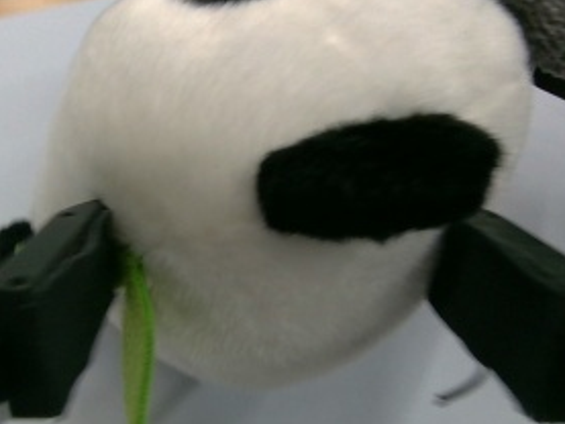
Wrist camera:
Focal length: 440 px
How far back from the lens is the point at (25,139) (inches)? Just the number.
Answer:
8.3
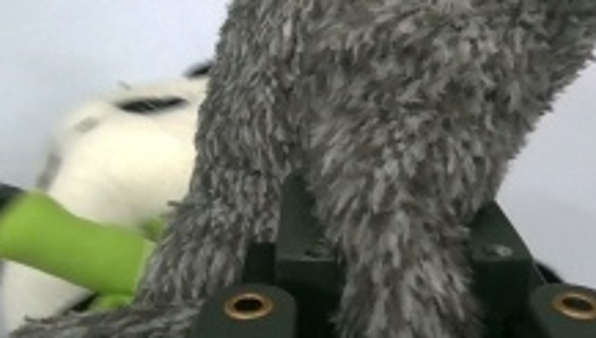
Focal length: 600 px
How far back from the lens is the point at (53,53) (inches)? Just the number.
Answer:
17.9
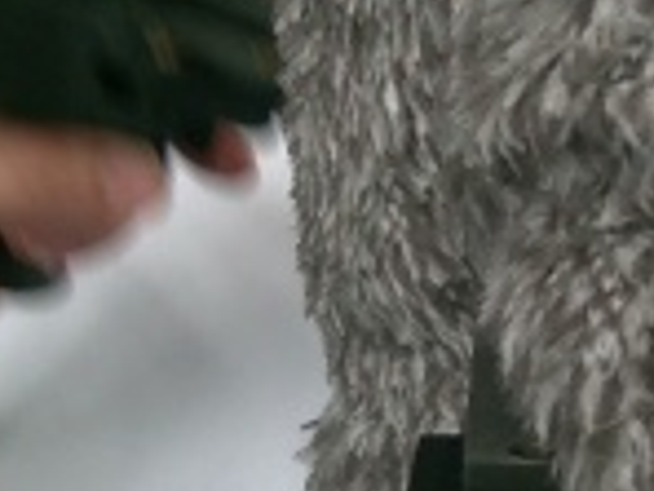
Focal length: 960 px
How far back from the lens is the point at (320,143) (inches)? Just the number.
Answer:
4.3
